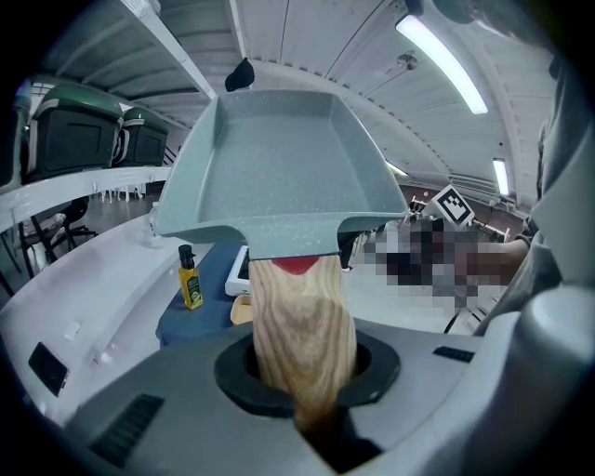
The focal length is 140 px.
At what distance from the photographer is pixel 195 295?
33.9 centimetres

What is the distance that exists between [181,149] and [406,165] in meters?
5.268

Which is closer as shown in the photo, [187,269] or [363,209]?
[363,209]

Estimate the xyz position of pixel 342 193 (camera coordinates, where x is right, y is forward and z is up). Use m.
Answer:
(0.039, 0.124, 0.043)

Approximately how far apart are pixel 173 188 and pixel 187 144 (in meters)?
0.050

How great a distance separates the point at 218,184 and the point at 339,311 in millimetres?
139

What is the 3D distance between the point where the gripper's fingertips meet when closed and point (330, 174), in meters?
0.121

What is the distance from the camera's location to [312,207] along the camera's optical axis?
0.386ft

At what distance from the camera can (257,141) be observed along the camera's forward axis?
13.1cm

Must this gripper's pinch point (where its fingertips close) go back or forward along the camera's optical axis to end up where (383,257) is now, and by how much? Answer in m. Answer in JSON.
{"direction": "forward", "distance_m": 0.084}

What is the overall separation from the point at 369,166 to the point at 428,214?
0.552ft

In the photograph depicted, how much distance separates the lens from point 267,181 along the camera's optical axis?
119 mm

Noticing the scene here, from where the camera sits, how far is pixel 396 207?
10.2 centimetres

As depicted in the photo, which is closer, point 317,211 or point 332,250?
point 332,250

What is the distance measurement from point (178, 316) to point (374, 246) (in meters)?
0.521

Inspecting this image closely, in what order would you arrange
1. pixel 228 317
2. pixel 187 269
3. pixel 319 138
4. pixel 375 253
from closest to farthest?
pixel 319 138 < pixel 375 253 < pixel 187 269 < pixel 228 317

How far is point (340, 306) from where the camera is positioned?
6.0cm

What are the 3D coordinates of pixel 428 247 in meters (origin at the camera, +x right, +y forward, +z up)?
(0.178, 0.155, -0.011)

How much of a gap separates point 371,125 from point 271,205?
3655 mm

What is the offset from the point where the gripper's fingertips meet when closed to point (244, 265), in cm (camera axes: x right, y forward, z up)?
(-21.3, 38.4, -4.3)

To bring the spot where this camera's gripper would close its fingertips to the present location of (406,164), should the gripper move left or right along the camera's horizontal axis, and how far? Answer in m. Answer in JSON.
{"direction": "right", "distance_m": 3.232}

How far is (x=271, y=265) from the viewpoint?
2.74 inches

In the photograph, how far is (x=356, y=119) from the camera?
12.4cm

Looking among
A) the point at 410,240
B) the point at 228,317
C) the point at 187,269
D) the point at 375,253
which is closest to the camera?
the point at 410,240

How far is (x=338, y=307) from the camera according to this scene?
60 millimetres

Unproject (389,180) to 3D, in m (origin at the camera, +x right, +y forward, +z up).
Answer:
(0.078, 0.106, 0.052)

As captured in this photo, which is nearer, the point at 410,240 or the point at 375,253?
the point at 410,240
